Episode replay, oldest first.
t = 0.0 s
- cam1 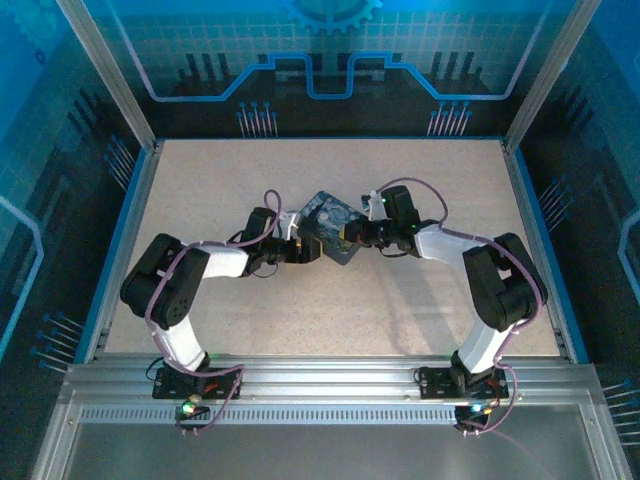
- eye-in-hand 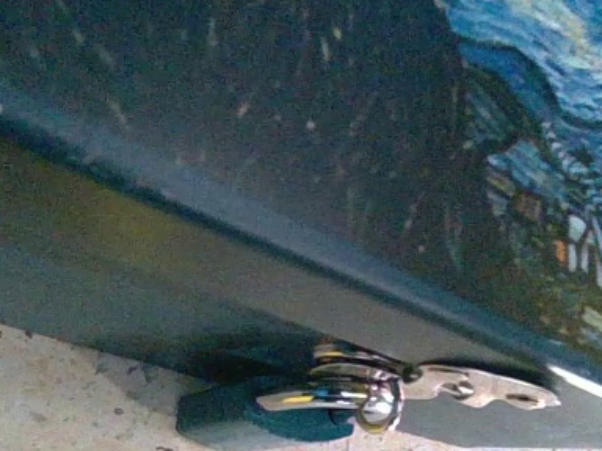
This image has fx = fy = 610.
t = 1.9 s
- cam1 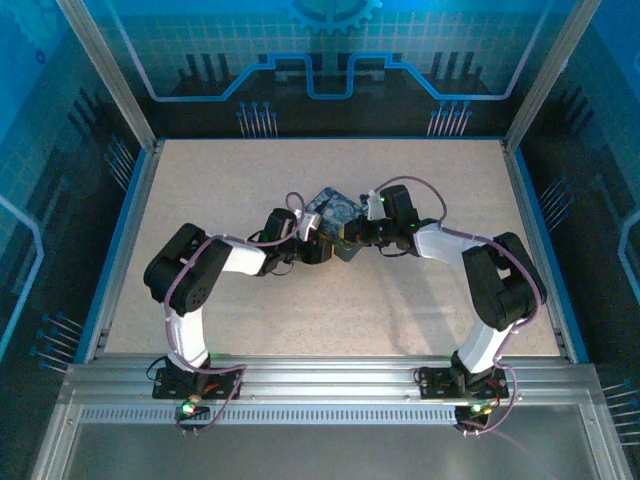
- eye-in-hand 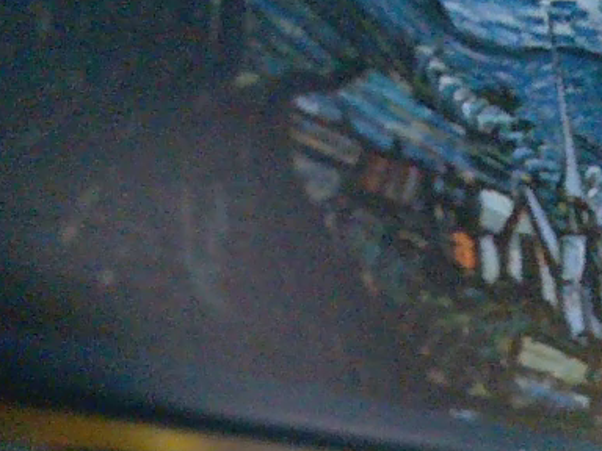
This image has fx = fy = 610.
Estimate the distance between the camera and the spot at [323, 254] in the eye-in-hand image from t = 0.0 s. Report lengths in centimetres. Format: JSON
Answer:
{"value_cm": 5.3}
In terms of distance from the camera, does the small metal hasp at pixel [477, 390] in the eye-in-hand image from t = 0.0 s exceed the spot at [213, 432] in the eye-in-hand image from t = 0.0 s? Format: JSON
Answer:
{"value": false}
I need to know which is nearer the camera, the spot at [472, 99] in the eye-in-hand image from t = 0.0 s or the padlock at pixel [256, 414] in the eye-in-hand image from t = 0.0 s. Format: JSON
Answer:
{"value": "spot at [472, 99] in the eye-in-hand image from t = 0.0 s"}
